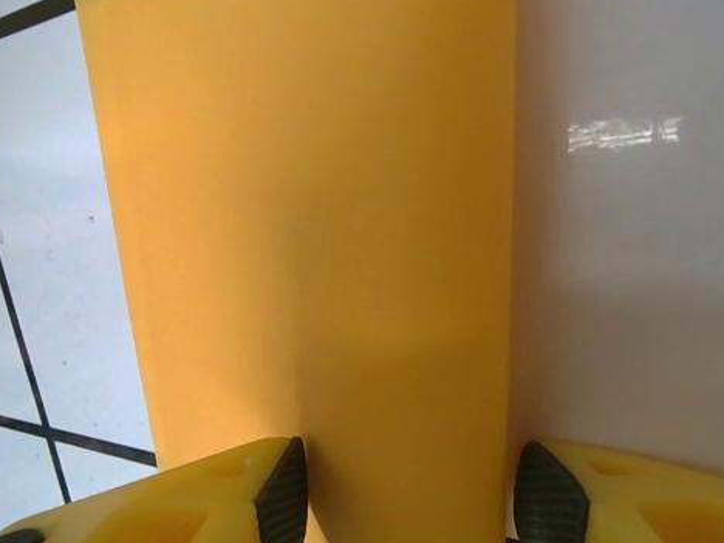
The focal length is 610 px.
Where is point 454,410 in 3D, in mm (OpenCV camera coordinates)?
(14, 21, 92)

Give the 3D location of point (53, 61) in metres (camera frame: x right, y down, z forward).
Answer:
(-0.063, -0.043, 0.126)

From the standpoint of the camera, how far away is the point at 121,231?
13.0 centimetres

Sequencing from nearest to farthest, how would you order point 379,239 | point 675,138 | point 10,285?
point 675,138, point 379,239, point 10,285

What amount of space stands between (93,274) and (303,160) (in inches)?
2.77

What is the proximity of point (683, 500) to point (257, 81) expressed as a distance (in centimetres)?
8.2

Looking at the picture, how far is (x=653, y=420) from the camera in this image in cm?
7.8

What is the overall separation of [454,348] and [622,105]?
40 mm

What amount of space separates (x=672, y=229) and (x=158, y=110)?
0.285ft

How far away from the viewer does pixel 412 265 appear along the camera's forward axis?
8.7cm

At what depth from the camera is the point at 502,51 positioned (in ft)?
0.25

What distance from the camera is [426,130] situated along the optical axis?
0.267 feet

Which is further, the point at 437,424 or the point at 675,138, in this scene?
the point at 437,424

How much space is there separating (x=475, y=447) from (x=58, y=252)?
107mm

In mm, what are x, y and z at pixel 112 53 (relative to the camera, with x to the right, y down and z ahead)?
(-46, -40, 114)

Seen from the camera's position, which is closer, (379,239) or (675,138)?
(675,138)

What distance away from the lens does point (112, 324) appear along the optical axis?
0.464 ft

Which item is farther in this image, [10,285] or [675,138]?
[10,285]

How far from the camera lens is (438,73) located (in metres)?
0.08

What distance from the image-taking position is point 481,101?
78mm

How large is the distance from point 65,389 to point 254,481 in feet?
0.34

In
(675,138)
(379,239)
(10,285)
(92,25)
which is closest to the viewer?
(675,138)

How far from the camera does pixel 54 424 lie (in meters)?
0.17
